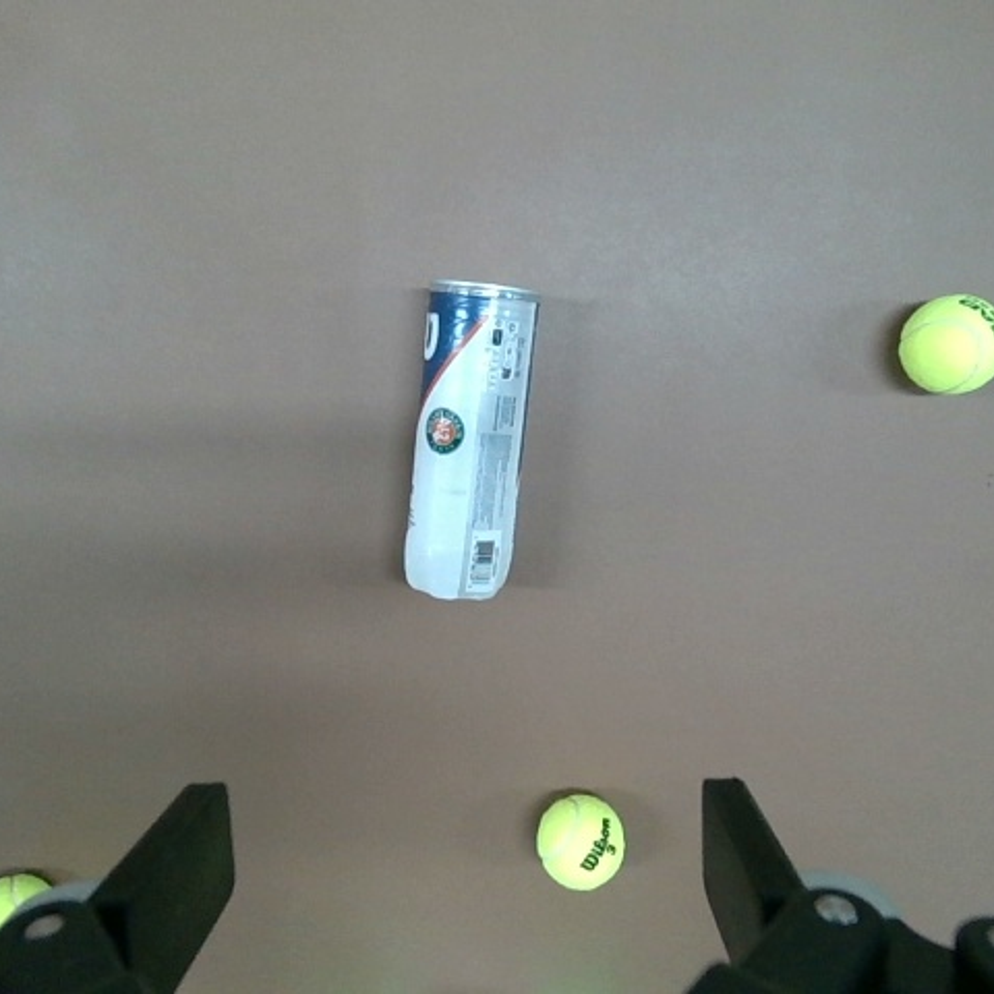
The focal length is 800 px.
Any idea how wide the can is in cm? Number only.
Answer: 7.3
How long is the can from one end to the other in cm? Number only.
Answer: 21.1
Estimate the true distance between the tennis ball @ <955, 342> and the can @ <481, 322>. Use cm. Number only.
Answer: 31.1
